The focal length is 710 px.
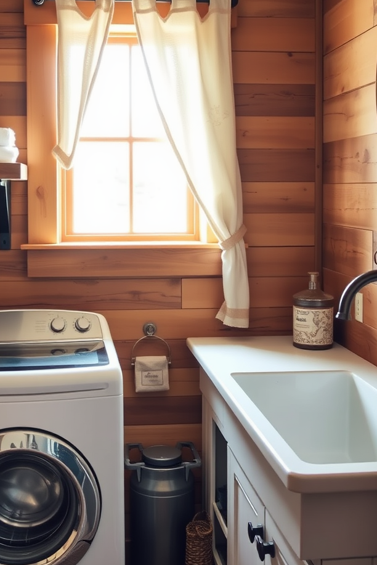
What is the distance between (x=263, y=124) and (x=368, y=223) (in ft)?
2.13

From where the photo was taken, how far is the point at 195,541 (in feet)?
8.18

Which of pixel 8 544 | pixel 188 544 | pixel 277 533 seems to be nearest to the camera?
pixel 277 533

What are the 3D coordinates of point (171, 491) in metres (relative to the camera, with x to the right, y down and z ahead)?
(-0.06, 0.74, 2.52)

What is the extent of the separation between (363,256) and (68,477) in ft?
3.86

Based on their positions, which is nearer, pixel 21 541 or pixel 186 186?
pixel 21 541

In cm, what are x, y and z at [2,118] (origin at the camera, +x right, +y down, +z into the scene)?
(-69, -61, 259)

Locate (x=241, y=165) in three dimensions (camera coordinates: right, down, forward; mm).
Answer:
(204, -450, 2719)

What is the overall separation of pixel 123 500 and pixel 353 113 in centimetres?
147

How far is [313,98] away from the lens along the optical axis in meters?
2.72

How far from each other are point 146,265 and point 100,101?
2.17 feet

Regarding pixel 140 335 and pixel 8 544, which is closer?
pixel 8 544

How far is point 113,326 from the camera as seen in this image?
8.88 ft

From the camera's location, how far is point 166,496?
2.51 meters

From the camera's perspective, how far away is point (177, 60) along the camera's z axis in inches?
101

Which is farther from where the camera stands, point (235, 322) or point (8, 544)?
point (235, 322)

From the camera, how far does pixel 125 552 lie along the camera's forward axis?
2827 millimetres

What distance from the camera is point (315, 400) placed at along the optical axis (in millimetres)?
2172

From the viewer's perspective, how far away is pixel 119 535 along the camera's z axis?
215 centimetres

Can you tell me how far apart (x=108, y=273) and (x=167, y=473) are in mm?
756

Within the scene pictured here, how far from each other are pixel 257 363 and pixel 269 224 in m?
0.68

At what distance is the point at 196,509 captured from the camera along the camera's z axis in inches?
111

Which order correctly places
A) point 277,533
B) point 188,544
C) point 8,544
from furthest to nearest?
point 188,544
point 8,544
point 277,533
